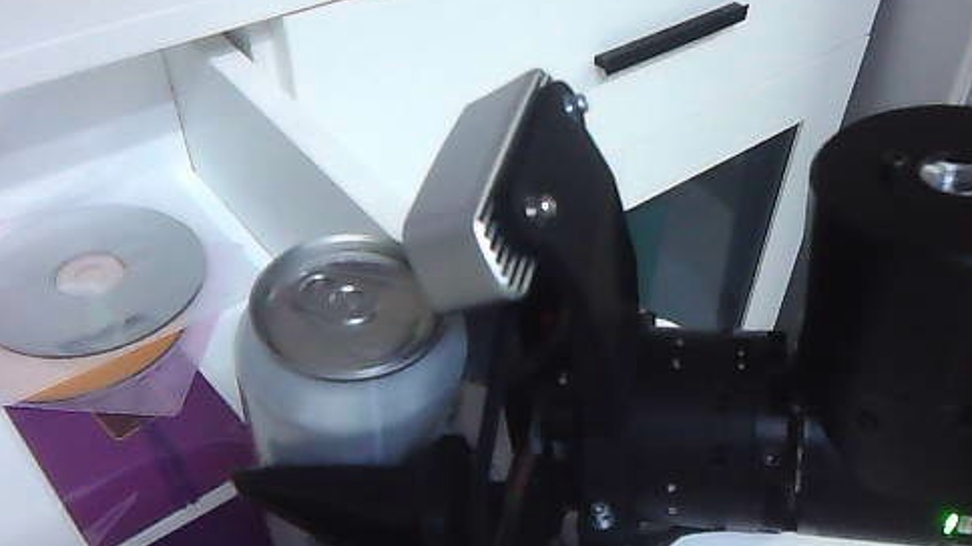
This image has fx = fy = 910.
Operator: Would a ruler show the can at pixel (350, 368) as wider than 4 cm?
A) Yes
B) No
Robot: A
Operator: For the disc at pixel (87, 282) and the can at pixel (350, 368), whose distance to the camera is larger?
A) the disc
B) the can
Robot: A
